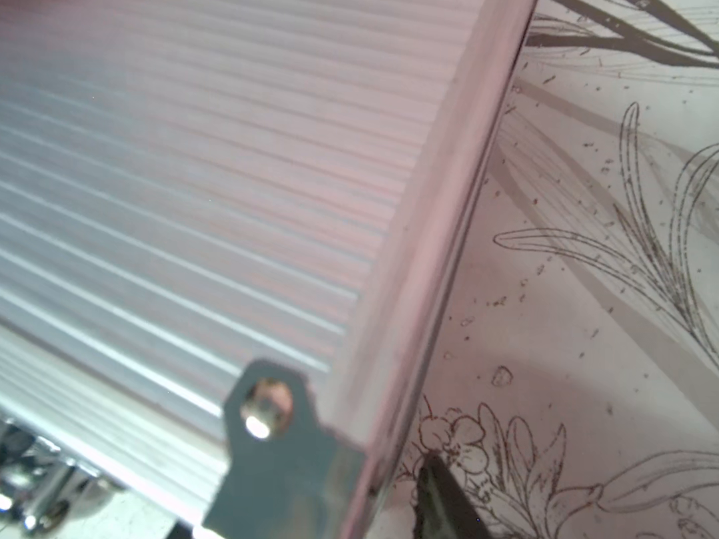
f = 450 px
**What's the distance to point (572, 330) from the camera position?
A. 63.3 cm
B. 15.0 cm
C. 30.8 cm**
B.

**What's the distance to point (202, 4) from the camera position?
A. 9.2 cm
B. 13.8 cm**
A.

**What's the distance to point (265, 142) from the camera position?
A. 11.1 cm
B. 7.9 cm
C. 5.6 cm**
B.

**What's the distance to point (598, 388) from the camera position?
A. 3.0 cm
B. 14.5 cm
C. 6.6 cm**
B.

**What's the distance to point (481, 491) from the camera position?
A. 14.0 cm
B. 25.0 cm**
A.

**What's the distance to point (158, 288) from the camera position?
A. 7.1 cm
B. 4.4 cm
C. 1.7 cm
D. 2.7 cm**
A.

